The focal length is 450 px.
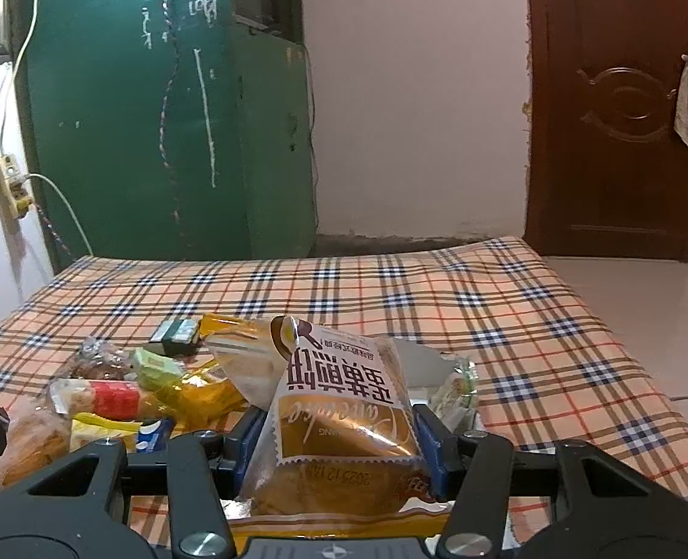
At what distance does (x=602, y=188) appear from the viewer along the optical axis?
163.9cm

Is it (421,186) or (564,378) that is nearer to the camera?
(564,378)

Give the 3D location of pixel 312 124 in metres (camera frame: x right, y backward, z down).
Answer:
(-0.113, -1.602, -0.572)

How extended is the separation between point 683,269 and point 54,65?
2469mm

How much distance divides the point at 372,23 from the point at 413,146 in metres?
0.498

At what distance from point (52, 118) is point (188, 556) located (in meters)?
1.178

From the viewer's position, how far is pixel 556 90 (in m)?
1.507

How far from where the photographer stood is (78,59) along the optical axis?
827 millimetres

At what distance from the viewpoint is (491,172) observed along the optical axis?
1674 millimetres

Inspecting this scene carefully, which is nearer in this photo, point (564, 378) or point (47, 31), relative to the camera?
point (564, 378)

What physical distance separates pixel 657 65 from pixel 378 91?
121.5 cm

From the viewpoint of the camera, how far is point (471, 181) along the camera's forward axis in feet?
5.562

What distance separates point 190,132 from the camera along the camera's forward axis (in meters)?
0.883

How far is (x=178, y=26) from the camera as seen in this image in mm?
788

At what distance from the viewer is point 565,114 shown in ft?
5.052

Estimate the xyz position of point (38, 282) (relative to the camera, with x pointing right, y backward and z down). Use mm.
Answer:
(-823, -1015, -2)

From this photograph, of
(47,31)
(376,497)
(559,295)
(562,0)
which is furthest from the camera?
(562,0)

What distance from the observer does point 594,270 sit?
167.6 centimetres

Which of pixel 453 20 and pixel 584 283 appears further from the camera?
pixel 584 283

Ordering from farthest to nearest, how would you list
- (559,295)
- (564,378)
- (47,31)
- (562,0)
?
(562,0) → (47,31) → (559,295) → (564,378)

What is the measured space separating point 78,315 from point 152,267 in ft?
0.683

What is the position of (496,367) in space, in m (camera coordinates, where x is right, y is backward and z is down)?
(0.160, -0.450, 0.091)

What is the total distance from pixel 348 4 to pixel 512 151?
833 millimetres
